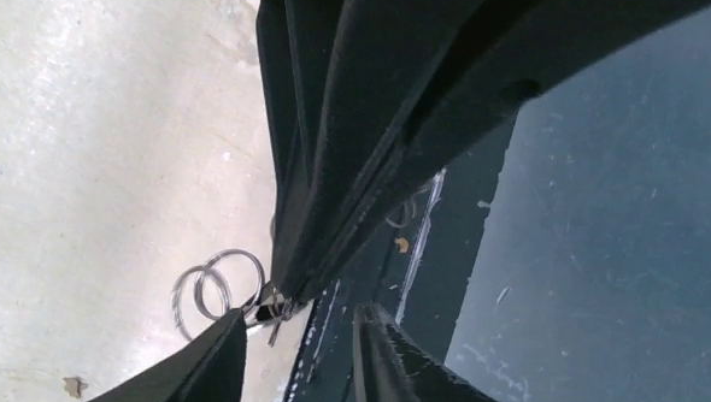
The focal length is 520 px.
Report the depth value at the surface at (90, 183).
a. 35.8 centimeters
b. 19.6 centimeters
a
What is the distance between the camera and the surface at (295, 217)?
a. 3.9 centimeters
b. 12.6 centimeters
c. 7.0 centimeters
b
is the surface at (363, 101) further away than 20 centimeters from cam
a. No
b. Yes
a
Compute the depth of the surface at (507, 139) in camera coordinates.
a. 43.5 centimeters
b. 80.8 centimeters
a
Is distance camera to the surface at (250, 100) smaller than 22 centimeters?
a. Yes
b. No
b
